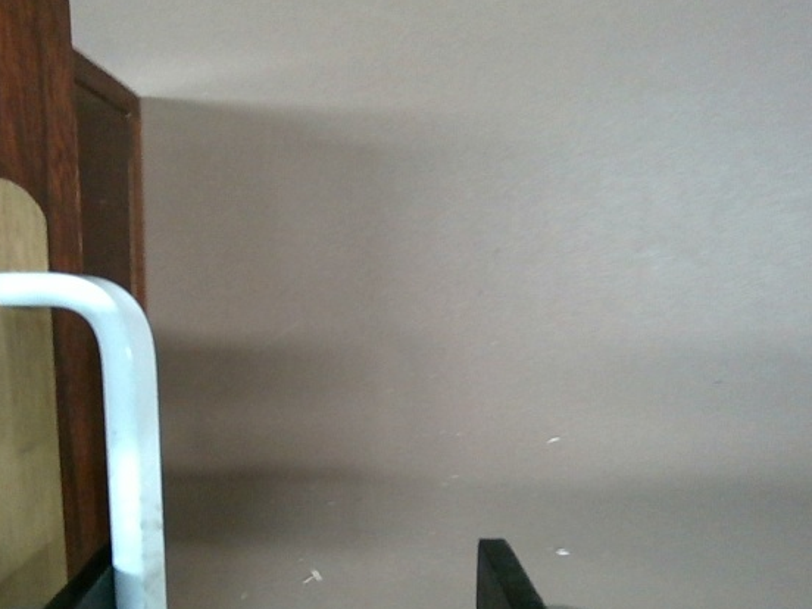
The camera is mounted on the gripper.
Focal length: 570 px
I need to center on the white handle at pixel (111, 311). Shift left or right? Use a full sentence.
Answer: The side of the gripper that the white handle at pixel (111, 311) is on is the left.
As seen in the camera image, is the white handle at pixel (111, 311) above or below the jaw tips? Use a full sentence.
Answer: The white handle at pixel (111, 311) appears above the jaw tips in the camera image.
